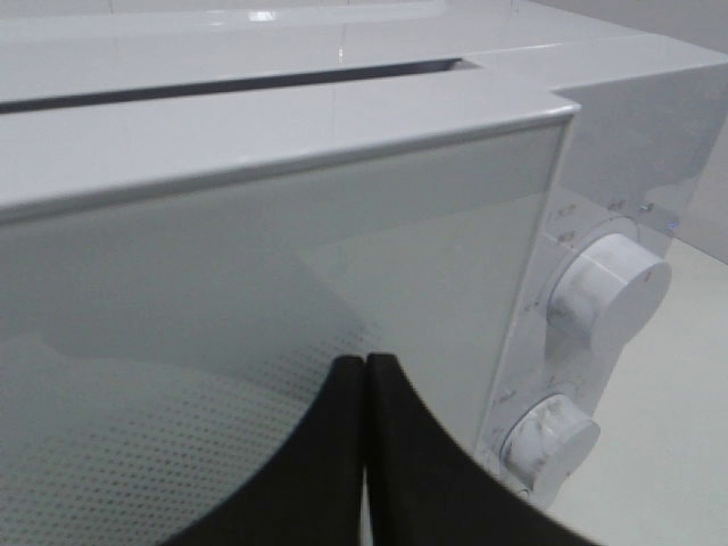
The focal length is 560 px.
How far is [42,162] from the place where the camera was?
0.085 meters

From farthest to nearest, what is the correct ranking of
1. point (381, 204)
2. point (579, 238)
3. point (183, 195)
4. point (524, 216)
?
point (579, 238) → point (524, 216) → point (381, 204) → point (183, 195)

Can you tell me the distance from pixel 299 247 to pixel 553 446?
7.06 inches

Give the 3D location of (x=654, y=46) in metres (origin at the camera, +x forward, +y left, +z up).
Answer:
(0.202, -0.104, 0.072)

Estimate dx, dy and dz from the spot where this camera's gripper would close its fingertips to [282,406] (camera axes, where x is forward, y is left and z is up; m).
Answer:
(0.001, 0.017, -0.003)

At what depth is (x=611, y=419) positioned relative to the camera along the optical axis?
1.293 feet

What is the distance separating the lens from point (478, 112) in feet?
0.398

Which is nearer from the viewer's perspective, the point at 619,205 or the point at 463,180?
the point at 463,180

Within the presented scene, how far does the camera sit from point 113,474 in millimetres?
105

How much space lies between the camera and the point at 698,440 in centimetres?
38.0

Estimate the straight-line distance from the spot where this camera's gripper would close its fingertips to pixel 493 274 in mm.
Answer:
50

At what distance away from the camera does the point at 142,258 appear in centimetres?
9.0

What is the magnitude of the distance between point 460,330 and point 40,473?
0.099 m

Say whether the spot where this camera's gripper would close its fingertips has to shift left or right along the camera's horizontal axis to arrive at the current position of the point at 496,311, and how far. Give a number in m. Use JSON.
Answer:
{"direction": "right", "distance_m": 0.038}

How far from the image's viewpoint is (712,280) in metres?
0.565

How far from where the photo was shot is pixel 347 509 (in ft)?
0.218

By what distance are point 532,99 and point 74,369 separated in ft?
0.360

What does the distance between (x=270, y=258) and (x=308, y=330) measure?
0.021m

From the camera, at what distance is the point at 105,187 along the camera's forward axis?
0.082 metres

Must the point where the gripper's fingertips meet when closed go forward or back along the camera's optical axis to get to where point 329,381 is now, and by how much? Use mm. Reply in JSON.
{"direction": "back", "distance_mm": 19}

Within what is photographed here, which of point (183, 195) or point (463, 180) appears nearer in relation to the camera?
point (183, 195)

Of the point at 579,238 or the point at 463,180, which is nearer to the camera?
the point at 463,180

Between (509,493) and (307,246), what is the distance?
0.055 m

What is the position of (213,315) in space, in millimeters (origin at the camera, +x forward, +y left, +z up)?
(101, 27, -12)

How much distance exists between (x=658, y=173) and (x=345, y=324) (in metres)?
0.147

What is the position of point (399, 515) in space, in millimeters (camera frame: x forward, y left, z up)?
(64, -4, -30)

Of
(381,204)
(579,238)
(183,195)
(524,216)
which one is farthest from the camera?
(579,238)
